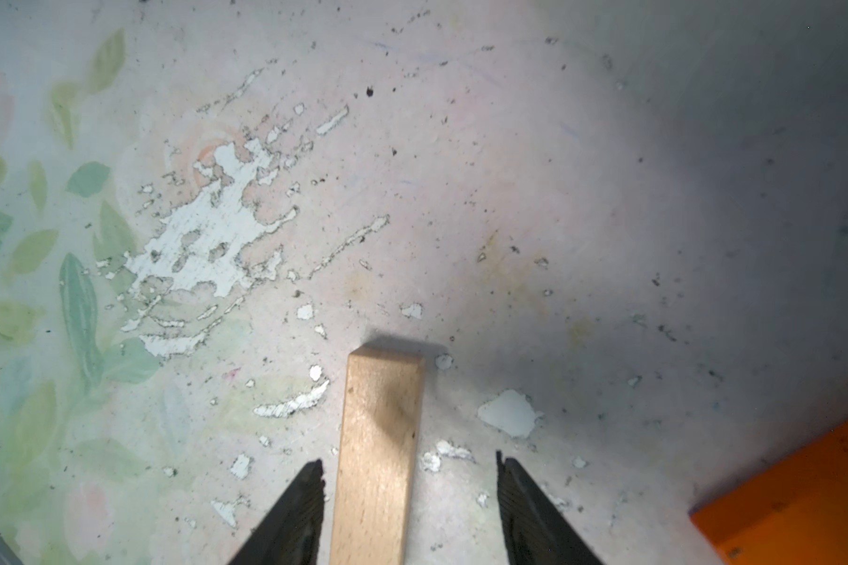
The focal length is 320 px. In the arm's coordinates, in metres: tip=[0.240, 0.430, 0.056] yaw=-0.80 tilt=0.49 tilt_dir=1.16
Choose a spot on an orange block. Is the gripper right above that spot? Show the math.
Orange block: pixel (767, 509)
Spot straight below the gripper: (418, 434)
Offset right in the picture ≈ 0.116 m
Offset up in the picture ≈ -0.015 m
Picture right, in the arm's axes = (cos(yaw), sin(yaw)) = (cos(-0.80), sin(-0.80)) = (0.697, -0.717)
Picture up, in the arm's axes = (-sin(yaw), cos(yaw)) = (0.717, 0.697)
Move = offset right · picture right + offset up · picture up = 0.116 · (0.697, -0.717) + (-0.015) · (0.717, 0.697) = (0.070, -0.094) m
Goal = tip + move = (0.240, 0.430) + (0.070, -0.094) = (0.310, 0.336) m
Distance to move = √(0.070² + (-0.094)²) = 0.117 m
Lined up (within 0.02 m)? 0.117 ≥ 0.02, so no
